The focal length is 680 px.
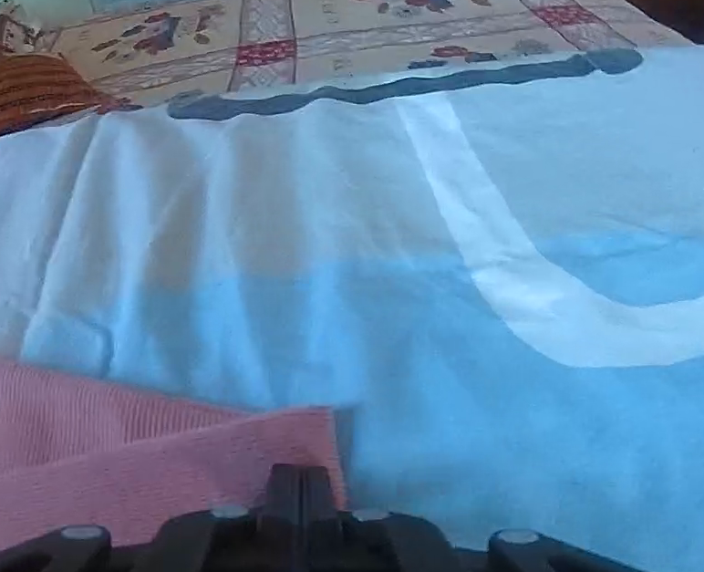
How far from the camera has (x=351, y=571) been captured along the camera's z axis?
92mm

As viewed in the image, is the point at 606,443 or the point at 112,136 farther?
the point at 112,136

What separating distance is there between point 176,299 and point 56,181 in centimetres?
11.6

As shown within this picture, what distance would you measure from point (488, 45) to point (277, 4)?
56.1cm

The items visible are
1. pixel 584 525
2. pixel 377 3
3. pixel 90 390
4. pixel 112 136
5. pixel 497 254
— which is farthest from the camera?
pixel 377 3

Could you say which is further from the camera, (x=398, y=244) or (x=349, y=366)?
(x=398, y=244)

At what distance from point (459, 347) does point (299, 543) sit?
3.94 inches

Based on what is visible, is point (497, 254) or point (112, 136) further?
point (112, 136)

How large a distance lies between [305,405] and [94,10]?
2.24 m

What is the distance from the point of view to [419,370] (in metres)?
0.18

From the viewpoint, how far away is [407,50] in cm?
116.0

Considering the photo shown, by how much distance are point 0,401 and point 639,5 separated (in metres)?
2.99

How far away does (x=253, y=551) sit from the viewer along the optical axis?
94mm

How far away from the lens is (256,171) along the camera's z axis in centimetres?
26.7

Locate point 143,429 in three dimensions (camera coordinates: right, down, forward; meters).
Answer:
(-0.055, 0.037, 0.170)

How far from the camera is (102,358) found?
198 mm

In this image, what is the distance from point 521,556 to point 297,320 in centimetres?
12.7

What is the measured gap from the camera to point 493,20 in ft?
4.09

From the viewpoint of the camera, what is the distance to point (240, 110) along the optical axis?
1.018ft

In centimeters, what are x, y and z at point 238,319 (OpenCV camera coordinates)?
(-3.4, 1.0, 20.4)

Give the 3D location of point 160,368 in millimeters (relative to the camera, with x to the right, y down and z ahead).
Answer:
(-56, 24, 193)

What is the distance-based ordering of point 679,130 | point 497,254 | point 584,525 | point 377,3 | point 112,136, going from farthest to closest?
point 377,3 > point 112,136 > point 679,130 > point 497,254 > point 584,525

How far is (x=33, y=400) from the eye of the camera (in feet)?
0.60
